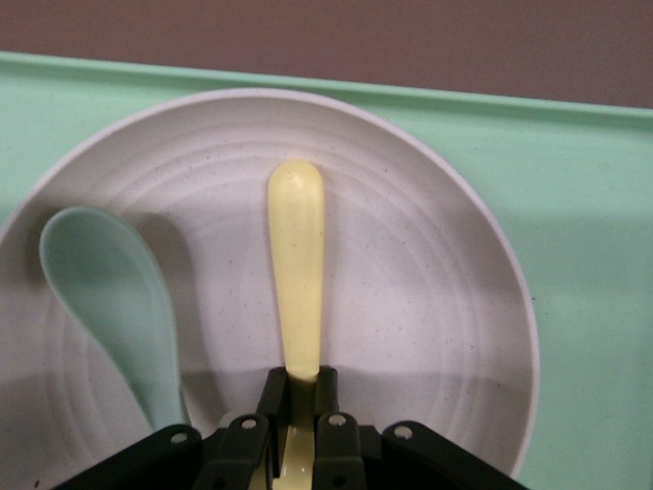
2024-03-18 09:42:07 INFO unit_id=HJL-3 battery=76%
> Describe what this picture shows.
A black gripper holds a pale yellow utensil over a speckled, light-coloured plate with a teal-green spoon on it, and the plate sits on a mint-green tray.
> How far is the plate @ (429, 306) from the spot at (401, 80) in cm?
~9.2 cm
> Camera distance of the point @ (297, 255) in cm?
~14.1 cm
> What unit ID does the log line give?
The unit ID is HJL-3.
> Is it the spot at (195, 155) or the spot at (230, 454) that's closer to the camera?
the spot at (230, 454)
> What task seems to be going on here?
The gripper seems to be picking up or placing a yellow utensil at the plate.
